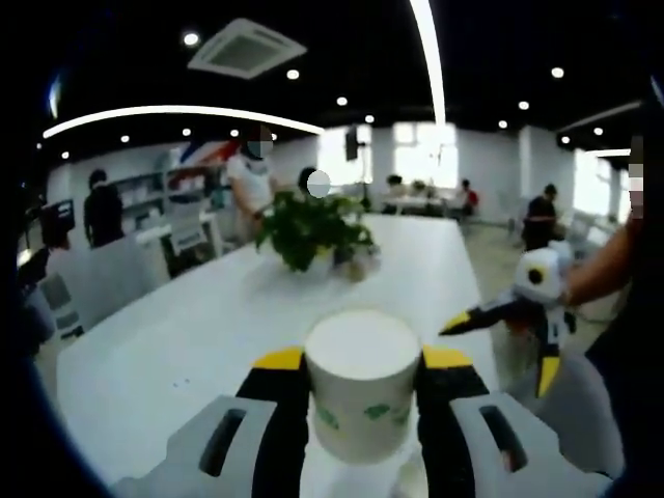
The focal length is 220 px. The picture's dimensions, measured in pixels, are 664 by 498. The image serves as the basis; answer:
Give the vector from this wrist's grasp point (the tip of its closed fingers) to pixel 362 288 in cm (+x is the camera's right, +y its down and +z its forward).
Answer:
(2.9, 5.9, 59.0)

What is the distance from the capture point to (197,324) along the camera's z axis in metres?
0.50

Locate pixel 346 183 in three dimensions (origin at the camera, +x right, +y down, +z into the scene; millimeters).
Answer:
(-214, -1843, 5461)

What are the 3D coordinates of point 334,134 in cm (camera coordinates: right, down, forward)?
(-52.5, -319.8, 522.5)

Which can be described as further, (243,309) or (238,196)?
(238,196)

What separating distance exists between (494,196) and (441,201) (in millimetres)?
2536

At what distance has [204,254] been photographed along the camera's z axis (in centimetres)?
242.1

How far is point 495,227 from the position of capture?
4655 mm

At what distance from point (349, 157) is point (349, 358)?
90.69 inches

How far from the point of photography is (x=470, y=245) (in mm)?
3515

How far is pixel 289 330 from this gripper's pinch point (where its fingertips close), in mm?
446

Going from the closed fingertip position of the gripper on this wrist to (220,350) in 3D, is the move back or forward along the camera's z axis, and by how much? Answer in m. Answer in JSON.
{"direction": "forward", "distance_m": 0.298}

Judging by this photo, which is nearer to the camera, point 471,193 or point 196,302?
point 196,302

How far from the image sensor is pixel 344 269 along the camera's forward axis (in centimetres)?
80.5

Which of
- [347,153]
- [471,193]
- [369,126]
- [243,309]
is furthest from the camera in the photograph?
[369,126]

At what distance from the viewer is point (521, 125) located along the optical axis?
3.21 metres

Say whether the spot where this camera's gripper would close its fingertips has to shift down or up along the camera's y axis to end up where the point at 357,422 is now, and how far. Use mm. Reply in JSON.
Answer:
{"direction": "down", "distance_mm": 25}

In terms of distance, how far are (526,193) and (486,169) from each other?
1.13 meters

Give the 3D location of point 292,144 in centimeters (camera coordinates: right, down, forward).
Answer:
(-179.6, -317.9, 562.6)

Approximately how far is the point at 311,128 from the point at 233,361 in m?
5.96

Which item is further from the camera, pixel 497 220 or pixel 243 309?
pixel 497 220

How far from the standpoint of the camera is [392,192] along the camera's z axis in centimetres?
372.3

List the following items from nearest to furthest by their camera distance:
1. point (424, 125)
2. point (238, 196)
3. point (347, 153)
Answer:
point (238, 196) → point (347, 153) → point (424, 125)

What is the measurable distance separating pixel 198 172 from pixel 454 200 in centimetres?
538.5

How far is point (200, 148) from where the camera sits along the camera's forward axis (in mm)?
3926

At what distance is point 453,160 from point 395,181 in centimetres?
188.3

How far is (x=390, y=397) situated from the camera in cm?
7.6
